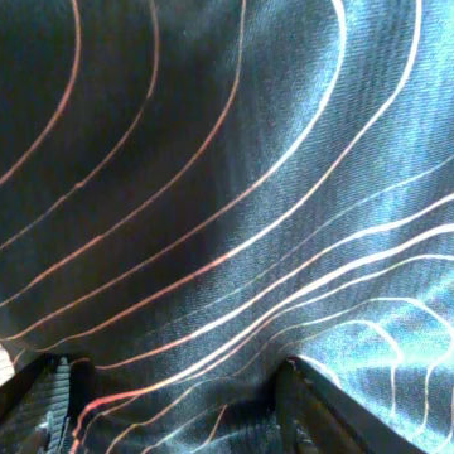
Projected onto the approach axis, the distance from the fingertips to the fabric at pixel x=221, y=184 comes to 0.2 inches.
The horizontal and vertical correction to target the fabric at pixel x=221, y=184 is 0.4 inches to the right and 1.7 inches up.
